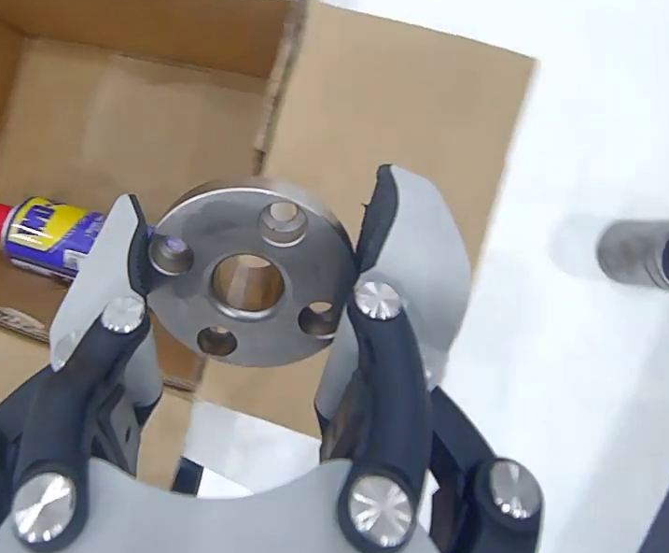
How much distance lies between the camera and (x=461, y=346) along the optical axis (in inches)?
16.18

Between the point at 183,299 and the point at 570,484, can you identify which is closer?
the point at 183,299

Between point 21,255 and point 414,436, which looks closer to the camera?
point 414,436

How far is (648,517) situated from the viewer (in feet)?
1.42

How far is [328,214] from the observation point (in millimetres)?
115

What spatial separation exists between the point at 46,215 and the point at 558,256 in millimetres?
426

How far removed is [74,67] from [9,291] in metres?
0.23

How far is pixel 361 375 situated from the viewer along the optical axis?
8.3 centimetres

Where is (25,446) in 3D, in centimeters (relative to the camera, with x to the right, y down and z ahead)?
(-4.7, 2.7, 6.3)

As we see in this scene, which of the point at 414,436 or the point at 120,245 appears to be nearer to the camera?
the point at 414,436

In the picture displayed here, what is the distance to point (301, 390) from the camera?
0.25m

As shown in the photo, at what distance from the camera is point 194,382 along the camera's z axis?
0.25 m

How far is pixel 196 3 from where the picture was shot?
0.809 ft

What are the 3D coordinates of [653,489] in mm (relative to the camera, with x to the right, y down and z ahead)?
(259, 173, 429)

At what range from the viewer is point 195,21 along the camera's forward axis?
0.900 ft

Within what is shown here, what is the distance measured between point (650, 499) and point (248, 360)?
17.29 inches

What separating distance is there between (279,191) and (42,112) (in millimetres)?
398
